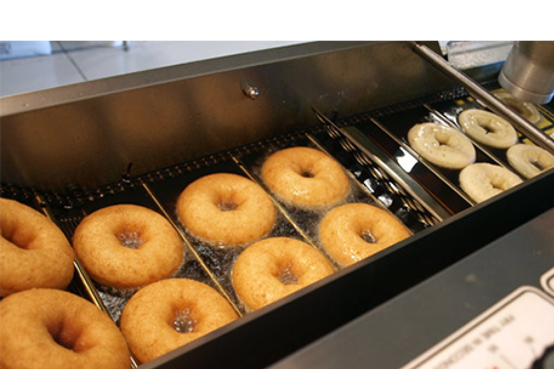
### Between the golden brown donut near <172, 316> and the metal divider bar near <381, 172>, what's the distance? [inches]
9.1

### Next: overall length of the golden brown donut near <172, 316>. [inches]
2.9

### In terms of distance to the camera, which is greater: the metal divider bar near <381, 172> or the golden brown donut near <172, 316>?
metal divider bar

